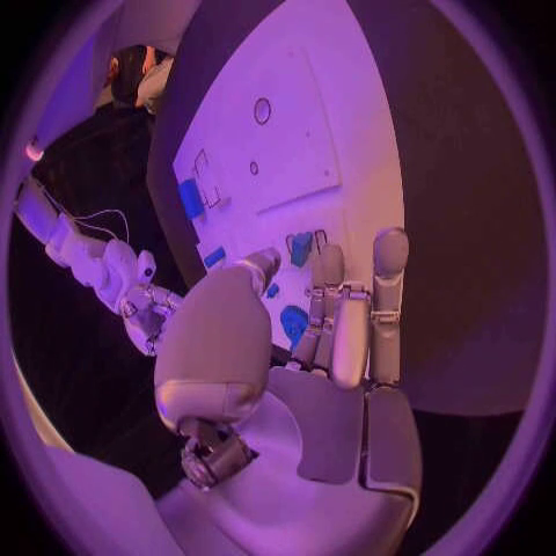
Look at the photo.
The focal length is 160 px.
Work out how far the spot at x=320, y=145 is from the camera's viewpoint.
Around 11.3 cm.
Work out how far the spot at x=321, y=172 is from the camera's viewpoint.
Around 12.3 cm.
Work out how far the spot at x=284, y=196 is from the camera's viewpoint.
Around 15.5 cm.
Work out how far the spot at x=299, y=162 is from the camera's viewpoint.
Around 13.0 cm.
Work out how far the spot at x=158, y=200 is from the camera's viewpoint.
Around 46.7 cm.
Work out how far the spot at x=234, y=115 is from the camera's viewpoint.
Around 14.4 cm.
